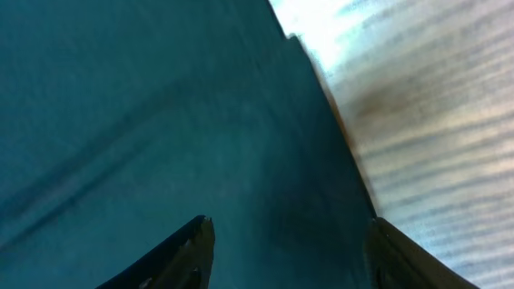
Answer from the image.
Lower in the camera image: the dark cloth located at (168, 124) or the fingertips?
The fingertips.

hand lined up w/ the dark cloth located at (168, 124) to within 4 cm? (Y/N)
N.

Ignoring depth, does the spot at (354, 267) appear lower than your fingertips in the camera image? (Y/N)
Y.

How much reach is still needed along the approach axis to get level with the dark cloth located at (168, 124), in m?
0.070 m.

